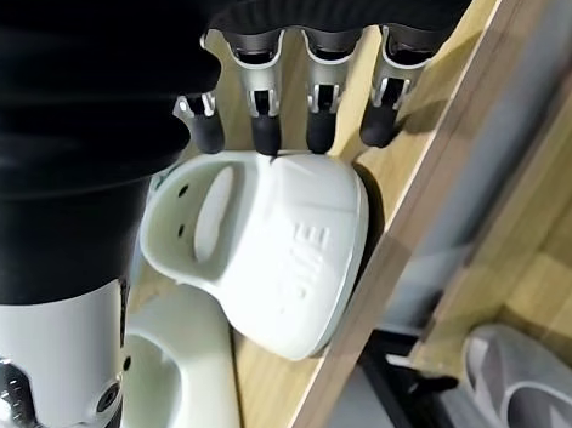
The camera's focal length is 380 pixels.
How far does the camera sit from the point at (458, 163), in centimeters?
The depth is 12.5 cm.

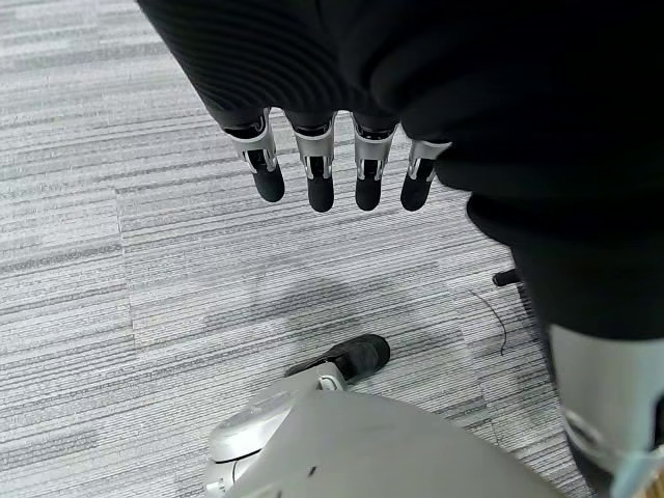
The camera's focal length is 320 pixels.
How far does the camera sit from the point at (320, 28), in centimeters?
The depth is 6.4 cm.

